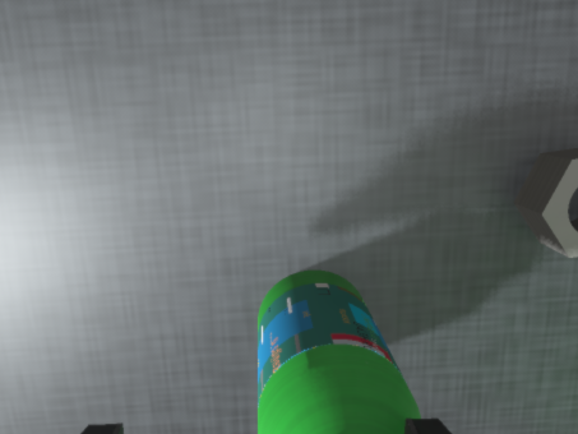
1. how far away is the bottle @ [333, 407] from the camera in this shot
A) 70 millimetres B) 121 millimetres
B) 121 millimetres
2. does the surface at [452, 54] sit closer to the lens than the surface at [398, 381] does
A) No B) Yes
A) No
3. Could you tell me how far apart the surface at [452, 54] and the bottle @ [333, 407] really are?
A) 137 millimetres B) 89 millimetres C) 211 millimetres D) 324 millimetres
A) 137 millimetres
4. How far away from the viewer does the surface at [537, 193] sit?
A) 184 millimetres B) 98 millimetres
A) 184 millimetres
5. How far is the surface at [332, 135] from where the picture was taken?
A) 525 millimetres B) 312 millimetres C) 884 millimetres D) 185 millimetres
D) 185 millimetres
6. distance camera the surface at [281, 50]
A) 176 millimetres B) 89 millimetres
A) 176 millimetres
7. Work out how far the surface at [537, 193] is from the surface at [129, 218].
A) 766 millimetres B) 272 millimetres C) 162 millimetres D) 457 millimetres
C) 162 millimetres
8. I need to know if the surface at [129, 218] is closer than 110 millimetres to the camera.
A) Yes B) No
B) No
